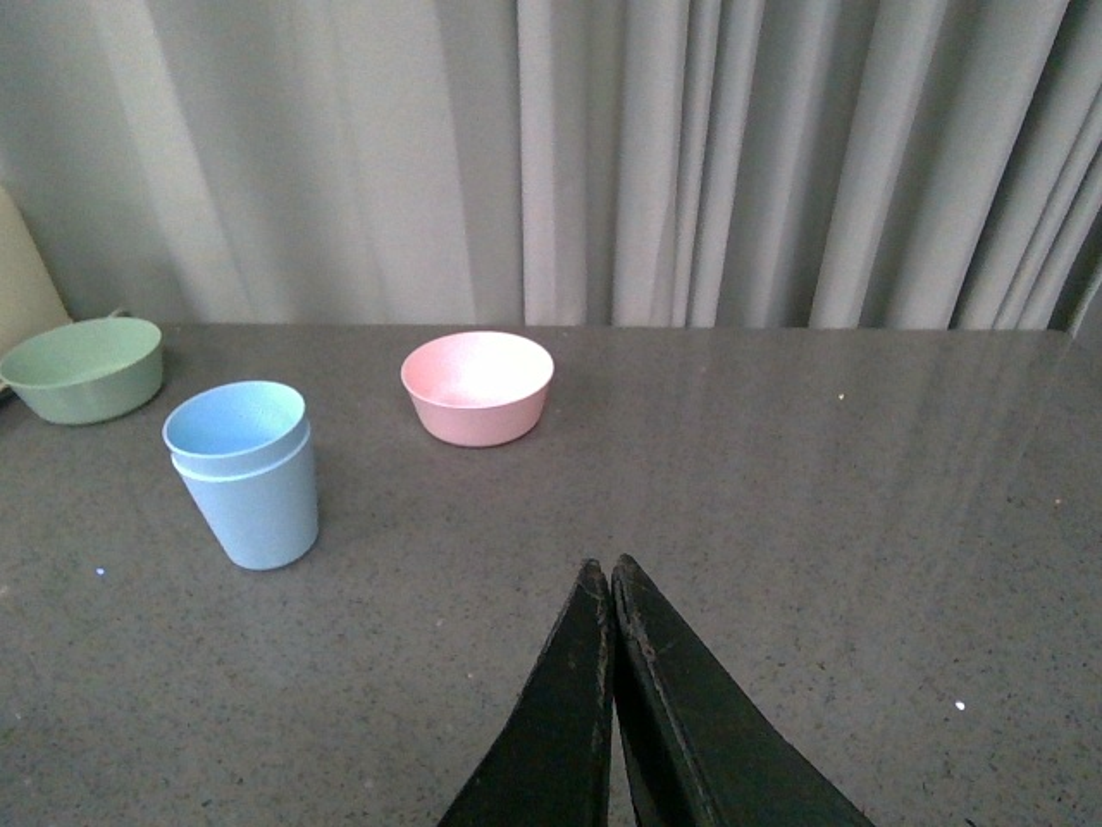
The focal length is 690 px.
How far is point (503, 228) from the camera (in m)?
0.663
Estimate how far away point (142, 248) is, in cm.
69.8
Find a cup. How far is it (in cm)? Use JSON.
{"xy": [216, 431], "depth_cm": 41.7}
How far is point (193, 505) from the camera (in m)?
0.472
